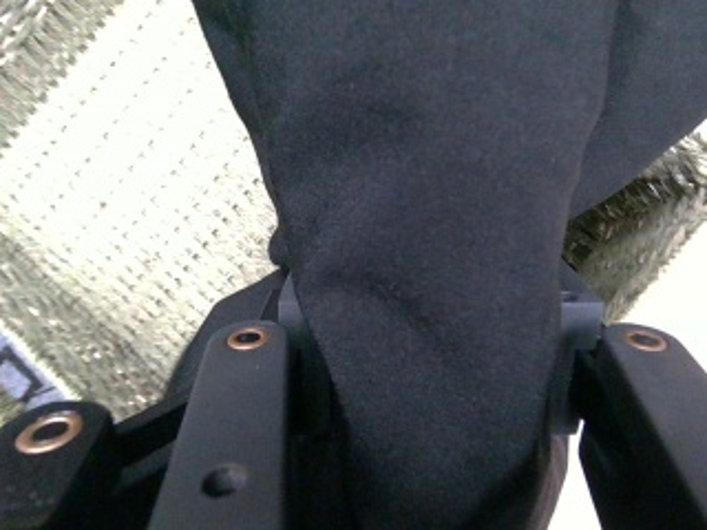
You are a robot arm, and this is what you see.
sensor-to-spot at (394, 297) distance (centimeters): 7.3
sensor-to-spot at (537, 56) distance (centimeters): 6.9
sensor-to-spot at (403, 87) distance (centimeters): 6.9
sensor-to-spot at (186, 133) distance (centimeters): 31.7
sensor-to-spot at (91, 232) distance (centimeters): 32.5
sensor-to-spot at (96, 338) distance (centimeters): 30.3
